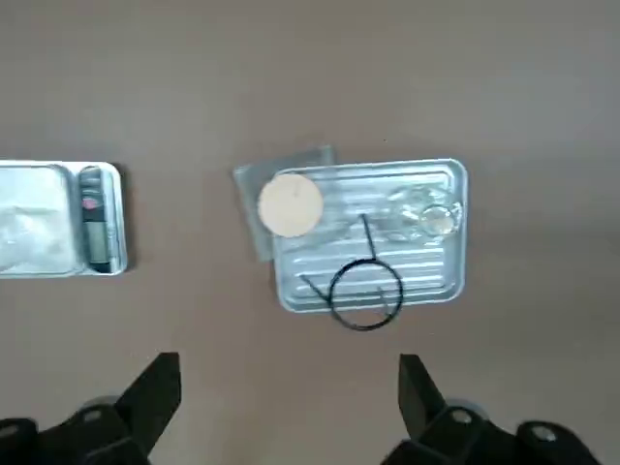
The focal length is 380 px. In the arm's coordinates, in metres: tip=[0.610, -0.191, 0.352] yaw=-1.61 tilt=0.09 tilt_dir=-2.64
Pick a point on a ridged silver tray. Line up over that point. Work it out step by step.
Ridged silver tray: pixel (431, 268)
Where the gripper would land: (297, 223)
Offset right in the image ≈ 0.187 m
Offset up in the image ≈ -0.068 m
Image right, in the arm's axes = (cos(yaw), sin(yaw)) = (cos(-1.61), sin(-1.61)) = (-0.039, -0.999)
Image up, in the arm's axes = (-sin(yaw), cos(yaw)) = (0.999, -0.039)
Move = offset right × image right + offset up × image up = 0.187 × (-0.039, -0.999) + (-0.068) × (0.999, -0.039) = (-0.075, -0.184) m
New position = tip + move = (0.610, -0.191) + (-0.075, -0.184) = (0.535, -0.375) m
Distance to move = √((-0.075)² + (-0.184)²) = 0.199 m
Lined up before moving (within 0.02 m)? 0.199 ≥ 0.02, so no
